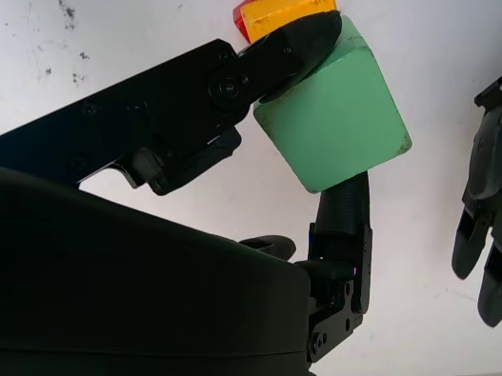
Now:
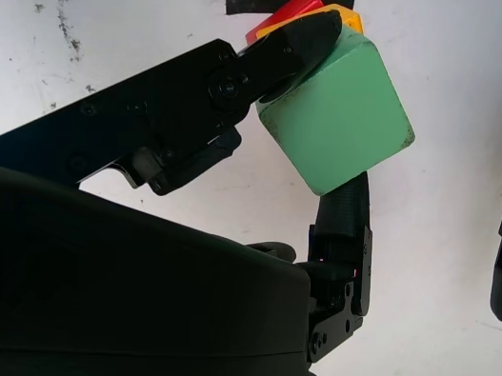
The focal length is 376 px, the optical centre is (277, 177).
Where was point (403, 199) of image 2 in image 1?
[380, 171]
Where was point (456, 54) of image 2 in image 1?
[433, 34]
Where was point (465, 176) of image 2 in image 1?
[438, 151]
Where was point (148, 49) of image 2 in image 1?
[140, 20]
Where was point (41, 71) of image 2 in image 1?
[37, 38]
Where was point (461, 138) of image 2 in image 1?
[436, 115]
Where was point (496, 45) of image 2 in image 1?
[470, 27]
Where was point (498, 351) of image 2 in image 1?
[466, 318]
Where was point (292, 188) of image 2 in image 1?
[276, 157]
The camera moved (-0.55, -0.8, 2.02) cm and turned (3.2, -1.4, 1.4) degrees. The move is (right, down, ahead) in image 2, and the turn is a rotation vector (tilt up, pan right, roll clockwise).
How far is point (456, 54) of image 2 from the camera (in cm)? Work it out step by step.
Same point in image 1: (433, 34)
Lens distortion: small
Without the rotation = (433, 34) rotated by (-3.2, 1.4, -1.4) degrees = (437, 52)
Disparity in x = 437 - 456 = -19 px
Pixels from centre = 437 - 277 = 160 px
Depth = (focal length * move right - pixels from centre * move ahead) / disparity = (376 * (-0.55) - 160 * 2.02) / (-19) = (-206.8 - 323.2) / (-19) = -530 / (-19) = 27.9 cm
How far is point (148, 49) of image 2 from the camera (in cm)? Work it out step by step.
Same point in image 1: (140, 20)
Lens distortion: small
Without the rotation = (140, 20) rotated by (-3.2, 1.4, -1.4) degrees = (150, 48)
Disparity in x = 150 - 148 = 2 px, too small to triangulate
Depth ≈ 25.5 cm
